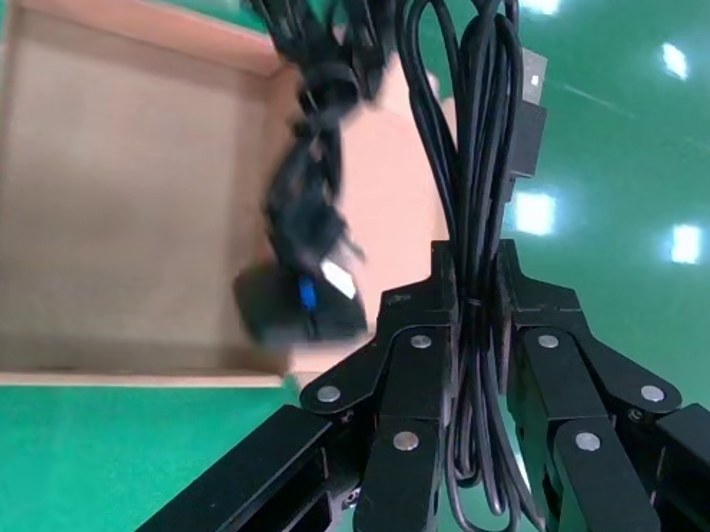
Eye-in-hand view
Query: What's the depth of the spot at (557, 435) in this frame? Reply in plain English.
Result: From the viewpoint of this photo, the spot at (557, 435) is 8.6 cm away.
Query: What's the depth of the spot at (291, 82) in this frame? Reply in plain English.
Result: From the viewpoint of this photo, the spot at (291, 82) is 45.3 cm away.
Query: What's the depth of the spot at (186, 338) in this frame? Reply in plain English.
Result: From the viewpoint of this photo, the spot at (186, 338) is 42.9 cm away.
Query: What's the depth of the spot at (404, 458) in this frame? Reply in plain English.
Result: From the viewpoint of this photo, the spot at (404, 458) is 8.6 cm away.
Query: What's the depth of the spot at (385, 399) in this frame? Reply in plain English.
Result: From the viewpoint of this photo, the spot at (385, 399) is 9.9 cm away.
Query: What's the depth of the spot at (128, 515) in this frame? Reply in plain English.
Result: From the viewpoint of this photo, the spot at (128, 515) is 40.3 cm away.
